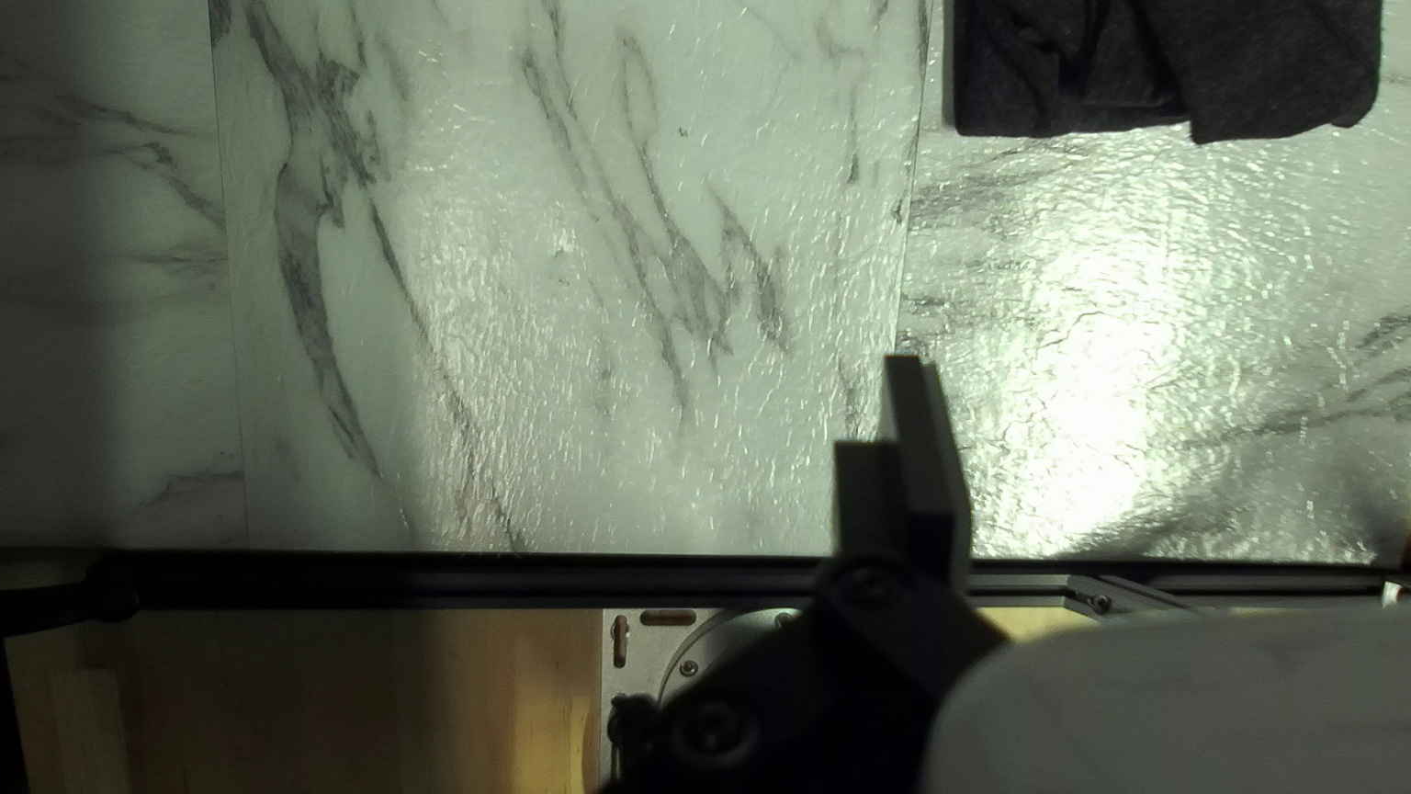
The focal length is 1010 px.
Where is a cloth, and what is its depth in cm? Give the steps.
Position in the image: (1170, 1)
Endpoints: (953, 12), (1380, 12)
Span in the image = 1380 - 953 = 427 px
Physical span ~ 17.9 cm
Distance = focal length * physical span / span in the image = 1010 * 17.9 / 427 = 42.3 cm
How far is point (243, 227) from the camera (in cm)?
44.1
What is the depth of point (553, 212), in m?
0.46
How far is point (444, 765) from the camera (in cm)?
53.8
